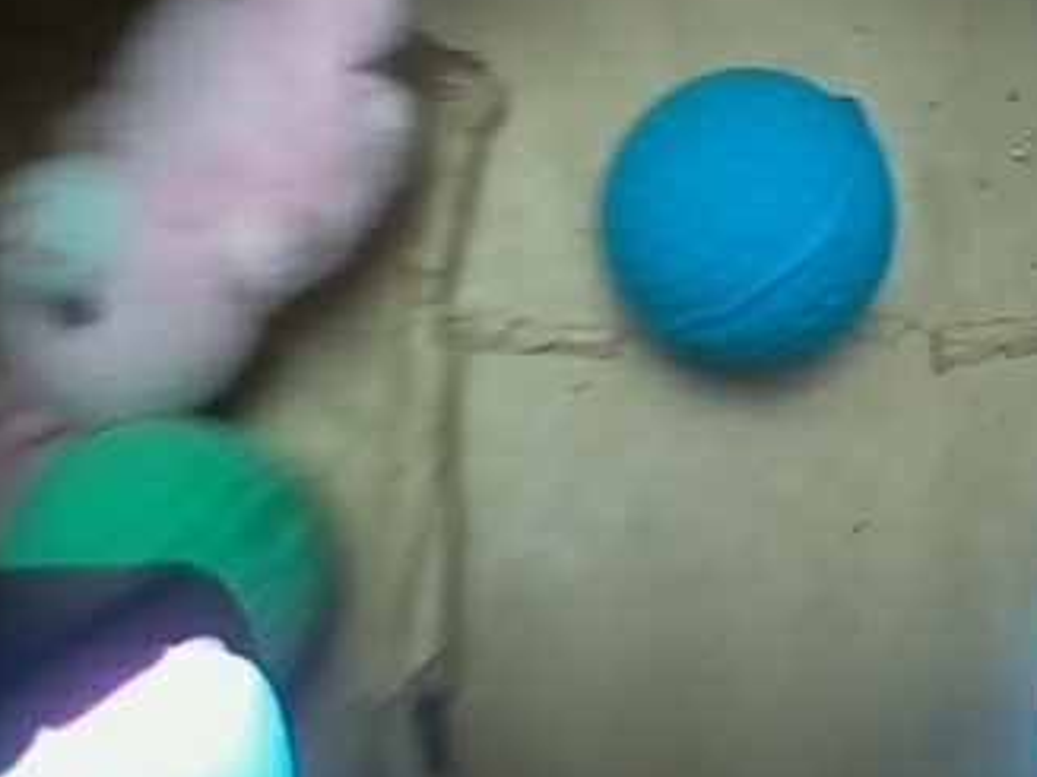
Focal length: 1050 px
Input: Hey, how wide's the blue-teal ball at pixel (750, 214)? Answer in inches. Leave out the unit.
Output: 1.5
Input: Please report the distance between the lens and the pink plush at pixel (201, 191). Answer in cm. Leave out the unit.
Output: 13.2
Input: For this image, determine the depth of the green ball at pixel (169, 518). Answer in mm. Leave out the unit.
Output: 123
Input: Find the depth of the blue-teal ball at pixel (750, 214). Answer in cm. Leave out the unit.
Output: 12.9
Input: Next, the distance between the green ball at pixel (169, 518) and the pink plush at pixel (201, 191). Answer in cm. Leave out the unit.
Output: 4.0
